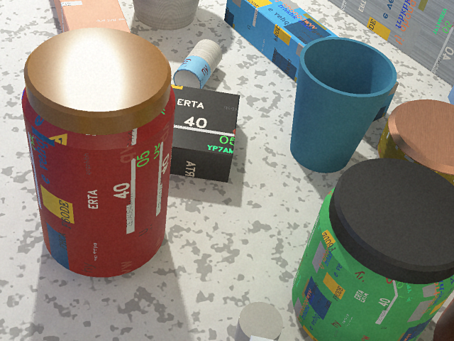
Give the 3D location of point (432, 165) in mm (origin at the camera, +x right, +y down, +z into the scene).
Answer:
(151, -3, 431)

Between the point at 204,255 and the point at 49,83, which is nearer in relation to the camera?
the point at 49,83

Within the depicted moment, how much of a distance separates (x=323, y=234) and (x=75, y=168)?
133 mm

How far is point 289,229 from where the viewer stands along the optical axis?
0.41 metres

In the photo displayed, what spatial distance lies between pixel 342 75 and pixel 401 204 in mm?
173

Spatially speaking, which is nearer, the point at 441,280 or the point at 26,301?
the point at 441,280

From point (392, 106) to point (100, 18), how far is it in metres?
0.27

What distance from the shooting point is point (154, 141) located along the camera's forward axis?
29.9 cm

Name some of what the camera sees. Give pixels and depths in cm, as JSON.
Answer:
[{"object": "cup", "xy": [331, 110], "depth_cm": 40.4}, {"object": "battery", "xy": [198, 65], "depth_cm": 49.2}]

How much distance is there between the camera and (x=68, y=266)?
0.36 m

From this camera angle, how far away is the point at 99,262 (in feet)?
1.15

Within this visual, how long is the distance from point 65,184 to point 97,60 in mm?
66

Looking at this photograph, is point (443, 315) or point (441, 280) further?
point (443, 315)

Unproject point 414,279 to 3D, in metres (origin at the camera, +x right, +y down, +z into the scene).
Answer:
(0.091, 0.053, 0.286)

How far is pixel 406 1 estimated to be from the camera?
564 mm

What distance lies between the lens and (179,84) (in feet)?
1.63

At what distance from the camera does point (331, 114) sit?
407mm

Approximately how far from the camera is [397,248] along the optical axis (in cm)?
28.6
